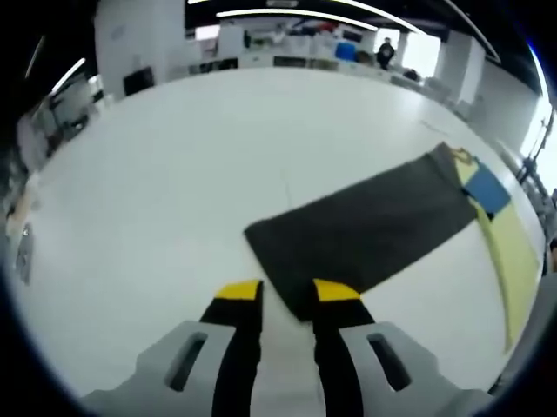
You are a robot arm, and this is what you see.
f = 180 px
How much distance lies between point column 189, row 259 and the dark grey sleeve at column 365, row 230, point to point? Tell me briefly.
Straight line: 0.150 meters.
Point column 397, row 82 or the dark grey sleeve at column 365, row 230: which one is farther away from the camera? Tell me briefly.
That's point column 397, row 82.
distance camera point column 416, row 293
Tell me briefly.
0.112 meters.
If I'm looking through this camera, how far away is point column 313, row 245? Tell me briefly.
About 0.141 meters from the camera.
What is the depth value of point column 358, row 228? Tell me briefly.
Estimated at 0.152 meters.
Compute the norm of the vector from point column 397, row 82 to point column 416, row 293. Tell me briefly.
approx 2.982 meters
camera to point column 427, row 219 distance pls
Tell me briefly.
Close to 0.161 meters.
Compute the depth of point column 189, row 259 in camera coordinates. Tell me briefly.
The camera is 0.129 meters from point column 189, row 259.
